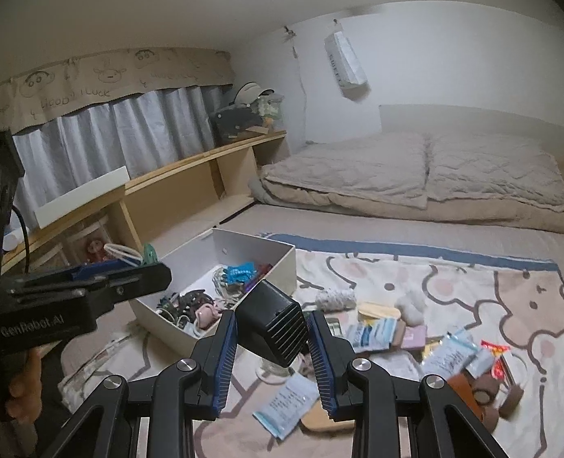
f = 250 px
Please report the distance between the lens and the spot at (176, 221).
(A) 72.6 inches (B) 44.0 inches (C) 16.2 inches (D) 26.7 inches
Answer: (B) 44.0 inches
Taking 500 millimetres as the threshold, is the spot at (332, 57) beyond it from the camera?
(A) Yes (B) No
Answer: (A) Yes
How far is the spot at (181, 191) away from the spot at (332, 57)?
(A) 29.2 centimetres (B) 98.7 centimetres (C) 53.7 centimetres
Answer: (B) 98.7 centimetres
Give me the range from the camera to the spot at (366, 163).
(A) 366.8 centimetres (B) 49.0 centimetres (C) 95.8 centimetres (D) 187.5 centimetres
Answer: (C) 95.8 centimetres
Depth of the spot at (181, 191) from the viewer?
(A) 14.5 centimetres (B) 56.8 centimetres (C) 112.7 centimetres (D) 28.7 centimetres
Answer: (C) 112.7 centimetres
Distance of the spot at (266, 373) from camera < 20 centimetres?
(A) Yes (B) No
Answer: (B) No
